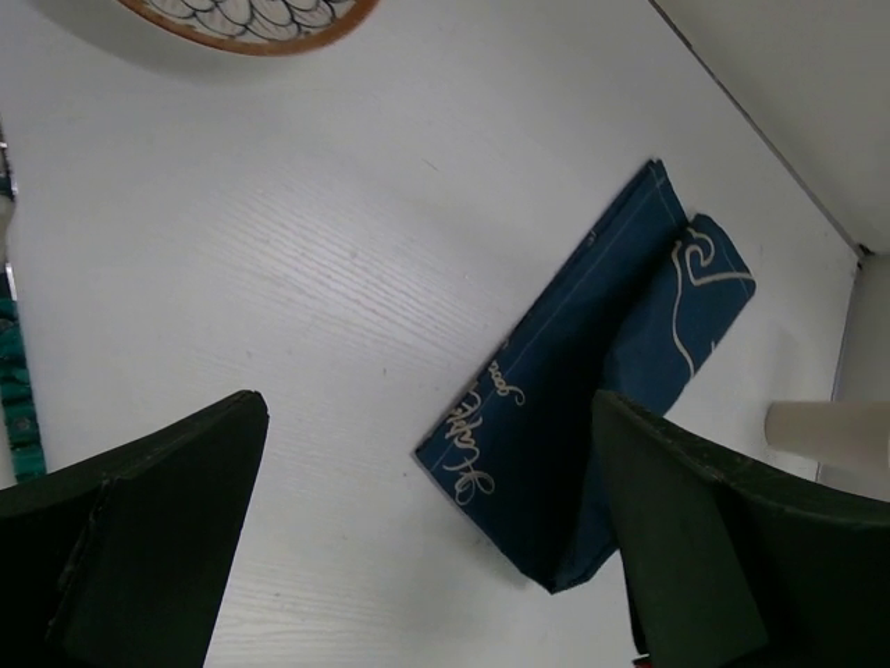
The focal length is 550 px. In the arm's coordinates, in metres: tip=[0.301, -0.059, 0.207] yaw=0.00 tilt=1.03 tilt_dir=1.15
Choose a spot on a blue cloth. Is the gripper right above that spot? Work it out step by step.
Blue cloth: at (654, 285)
Where the gripper would land: (248, 373)
Gap right in the image ≈ 0.344 m
Gap up in the image ≈ 0.067 m
Image right, in the arm's axes = (cos(yaw), sin(yaw)) = (cos(0.00), sin(0.00)) = (1.000, 0.000)
Image up, in the arm's axes = (-sin(yaw), cos(yaw)) = (0.000, 1.000)
Move = gap right × image right + gap up × image up = 0.344 × (1.000, 0.000) + 0.067 × (0.000, 1.000) = (0.344, 0.067) m
Target = tip + move = (0.301, -0.059) + (0.344, 0.067) = (0.645, 0.008) m
Distance to move = √(0.344² + 0.067²) = 0.350 m
Lined up (within 0.02 m)? 0.350 ≥ 0.02, so no
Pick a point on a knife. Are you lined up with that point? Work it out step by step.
Knife: at (20, 414)
Where the gripper would land: (248, 373)
Gap right in the image ≈ -0.106 m
Gap up in the image ≈ -0.014 m
Image right, in the arm's axes = (cos(yaw), sin(yaw)) = (cos(0.00), sin(0.00)) = (1.000, 0.000)
Image up, in the arm's axes = (-sin(yaw), cos(yaw)) = (0.000, 1.000)
Move = gap right × image right + gap up × image up = -0.106 × (1.000, 0.000) + (-0.014) × (0.000, 1.000) = (-0.106, -0.014) m
Target = tip + move = (0.301, -0.059) + (-0.106, -0.014) = (0.195, -0.073) m
Distance to move = √((-0.106)² + (-0.014)²) = 0.107 m
Lined up (within 0.02 m)? 0.107 ≥ 0.02, so no
